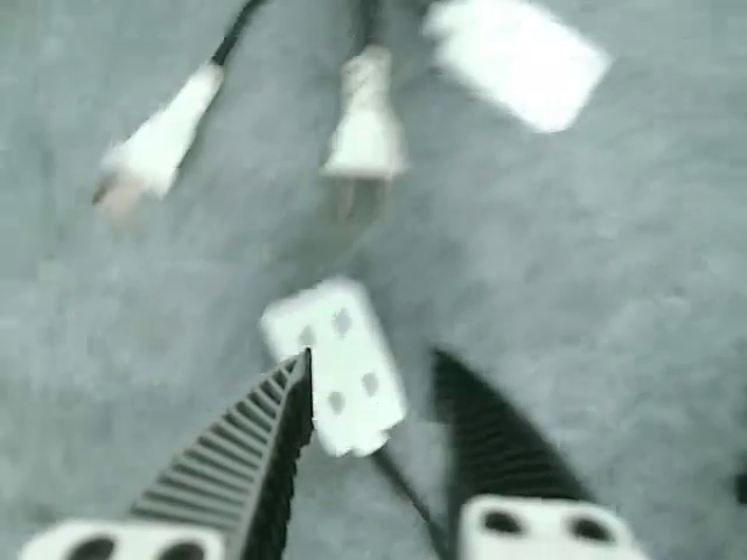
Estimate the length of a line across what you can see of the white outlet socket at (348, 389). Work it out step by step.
True size ≈ 5.5 cm
Opposite edges: (303, 289), (375, 450)
Size in the image = sqrt((375 - 303)^2 + (450 - 289)^2) = 176 px
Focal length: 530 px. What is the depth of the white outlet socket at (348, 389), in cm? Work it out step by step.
Distance from the camera = focal length * true size / size in the image = 530 * 5.5 / 176 = 16.6 cm
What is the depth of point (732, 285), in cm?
21.8
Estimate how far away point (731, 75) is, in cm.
22.3
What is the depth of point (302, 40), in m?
0.175
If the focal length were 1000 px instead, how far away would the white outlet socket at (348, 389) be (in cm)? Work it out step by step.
Distance from the camera = focal length * true size / size in the image = 1000 * 5.5 / 176 = 31.2 cm
